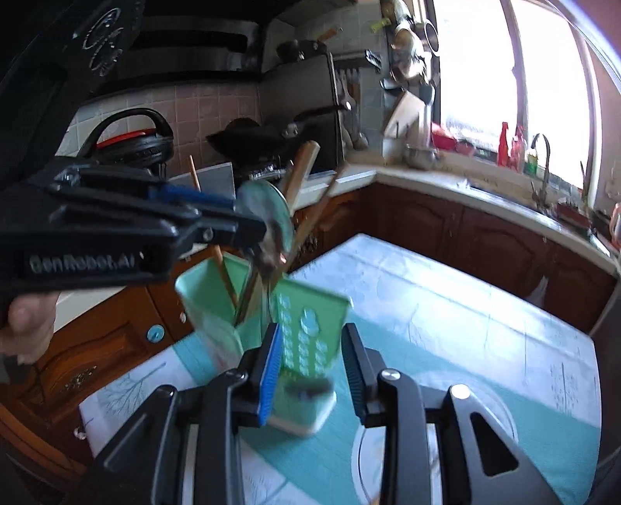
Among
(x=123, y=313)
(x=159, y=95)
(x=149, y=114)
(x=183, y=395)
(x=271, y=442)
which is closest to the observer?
(x=183, y=395)

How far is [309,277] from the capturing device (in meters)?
0.437

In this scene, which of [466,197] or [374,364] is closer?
[374,364]

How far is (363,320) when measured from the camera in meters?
0.342

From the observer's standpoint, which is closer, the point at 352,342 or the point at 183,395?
the point at 183,395

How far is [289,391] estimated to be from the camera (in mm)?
165

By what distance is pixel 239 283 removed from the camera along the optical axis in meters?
0.211

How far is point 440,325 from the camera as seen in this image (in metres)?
0.323

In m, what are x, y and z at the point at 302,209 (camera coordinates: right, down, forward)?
(-0.021, -0.114, 0.628)

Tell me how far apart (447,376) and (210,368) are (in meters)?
0.308

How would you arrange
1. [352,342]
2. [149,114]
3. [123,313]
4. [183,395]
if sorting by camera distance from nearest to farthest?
[183,395]
[352,342]
[123,313]
[149,114]

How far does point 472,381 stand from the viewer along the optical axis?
0.744 feet

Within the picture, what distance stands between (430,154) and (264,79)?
0.884 metres

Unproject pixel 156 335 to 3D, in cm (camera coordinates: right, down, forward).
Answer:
(-31.5, 16.4, 38.8)

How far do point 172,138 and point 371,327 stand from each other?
2.124 feet

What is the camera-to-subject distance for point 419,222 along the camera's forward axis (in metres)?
0.837

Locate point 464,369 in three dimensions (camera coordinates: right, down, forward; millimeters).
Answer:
(210, 156, 245)

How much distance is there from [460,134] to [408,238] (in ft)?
3.169

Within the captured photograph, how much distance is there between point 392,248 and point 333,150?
0.497 meters

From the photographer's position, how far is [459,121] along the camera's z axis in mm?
1169

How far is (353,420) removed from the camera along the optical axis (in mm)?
205

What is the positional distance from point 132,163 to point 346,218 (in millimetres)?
687

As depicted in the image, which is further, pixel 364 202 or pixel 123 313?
pixel 364 202
